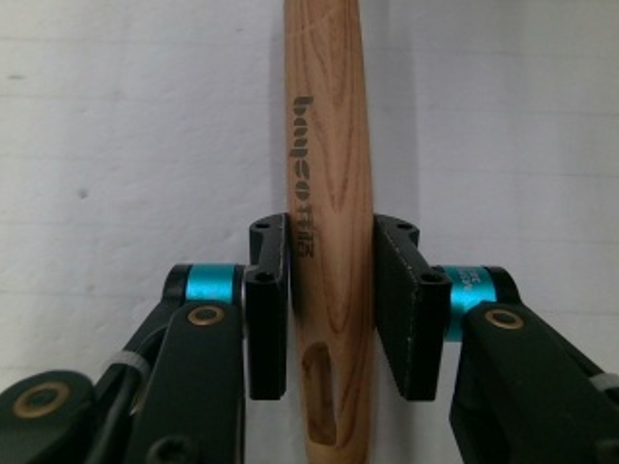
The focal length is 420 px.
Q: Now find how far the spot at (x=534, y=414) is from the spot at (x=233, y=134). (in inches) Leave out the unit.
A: 4.0
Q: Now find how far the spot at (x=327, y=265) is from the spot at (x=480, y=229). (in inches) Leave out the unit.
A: 2.3
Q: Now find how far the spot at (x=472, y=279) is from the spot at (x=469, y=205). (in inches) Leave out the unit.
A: 2.0
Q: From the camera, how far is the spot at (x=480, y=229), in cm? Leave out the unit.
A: 12.1
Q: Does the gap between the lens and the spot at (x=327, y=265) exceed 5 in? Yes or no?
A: No
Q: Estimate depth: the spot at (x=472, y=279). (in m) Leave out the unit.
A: 0.077
